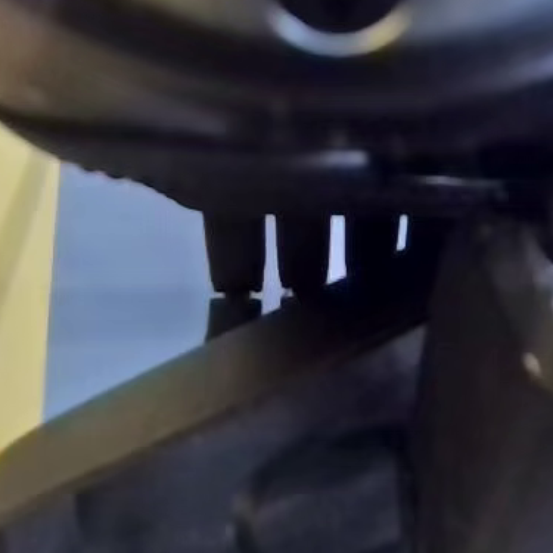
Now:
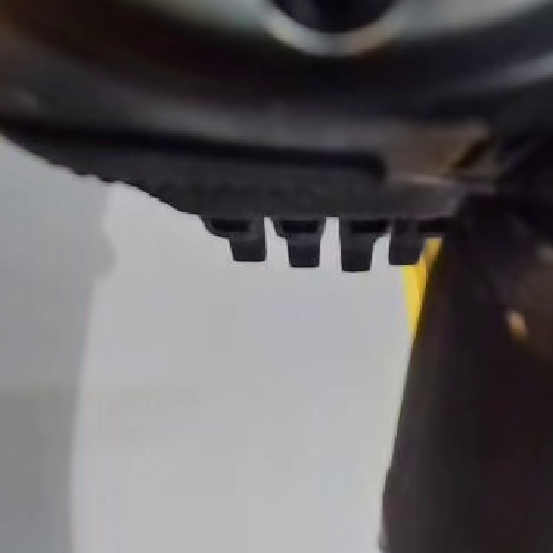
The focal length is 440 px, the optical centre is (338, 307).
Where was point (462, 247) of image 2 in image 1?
on the gripper
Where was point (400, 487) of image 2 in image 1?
on the gripper
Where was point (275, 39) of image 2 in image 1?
moved
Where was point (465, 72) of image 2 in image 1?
on the gripper
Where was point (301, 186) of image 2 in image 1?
on the gripper
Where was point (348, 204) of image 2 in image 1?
on the gripper
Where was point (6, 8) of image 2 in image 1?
on the gripper
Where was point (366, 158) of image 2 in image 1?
on the gripper
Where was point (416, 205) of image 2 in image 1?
on the gripper
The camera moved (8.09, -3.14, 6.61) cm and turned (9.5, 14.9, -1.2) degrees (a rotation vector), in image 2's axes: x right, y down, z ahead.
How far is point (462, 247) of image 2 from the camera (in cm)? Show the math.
In image 1: it moves with the camera, so can't triangulate
Depth by eye ≈ 5.6 cm
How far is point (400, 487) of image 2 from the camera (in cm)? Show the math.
In image 1: it moves with the camera, so can't triangulate
Depth by eye ≈ 6.4 cm
